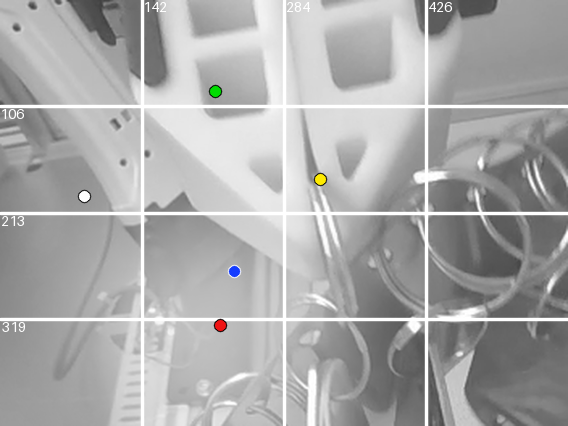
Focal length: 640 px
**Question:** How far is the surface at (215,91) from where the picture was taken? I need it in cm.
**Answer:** approximately 10.0 cm

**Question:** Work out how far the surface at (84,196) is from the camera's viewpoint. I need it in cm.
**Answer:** approximately 72.5 cm

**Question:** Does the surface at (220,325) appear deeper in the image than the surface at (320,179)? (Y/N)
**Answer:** Y

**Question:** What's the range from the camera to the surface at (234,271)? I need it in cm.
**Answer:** approximately 53.0 cm

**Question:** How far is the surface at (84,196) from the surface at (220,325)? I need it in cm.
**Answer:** approximately 27.5 cm

